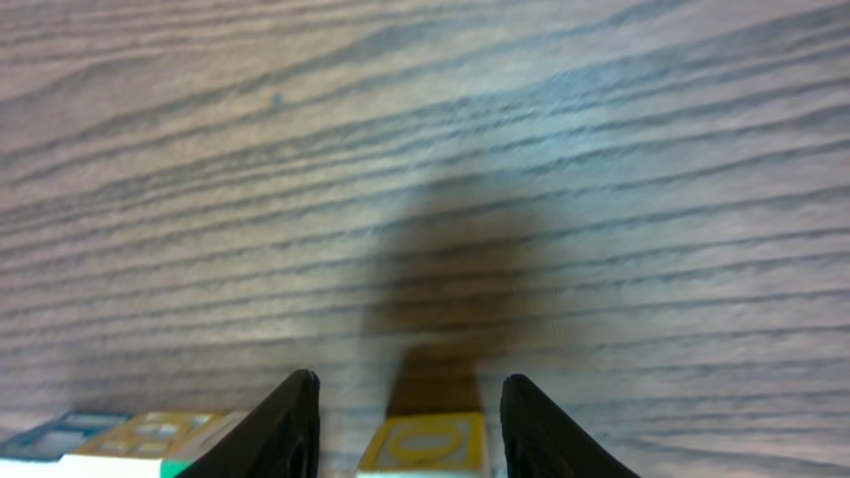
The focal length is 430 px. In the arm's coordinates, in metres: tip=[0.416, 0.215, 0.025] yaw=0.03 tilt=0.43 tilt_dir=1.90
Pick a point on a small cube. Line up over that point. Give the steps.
Small cube: pixel (426, 445)
Spot straight below the gripper: (435, 354)
Offset right in the picture ≈ -0.001 m
Offset up in the picture ≈ -0.017 m
Picture right, in the arm's axes = (cos(yaw), sin(yaw)) = (cos(0.03), sin(0.03)) = (1.000, 0.030)
Picture up, in the arm's axes = (-sin(yaw), cos(yaw)) = (-0.030, 1.000)
Move = offset right × picture right + offset up × picture up = -0.001 × (1.000, 0.030) + (-0.017) × (-0.030, 1.000) = (0.000, -0.017) m
New position = tip + move = (0.416, 0.215) + (0.000, -0.017) = (0.416, 0.198) m
Distance to move = √(0.000² + (-0.017)²) = 0.017 m
Lined up to begin with (within 0.02 m)? 0.017 < 0.02, so yes
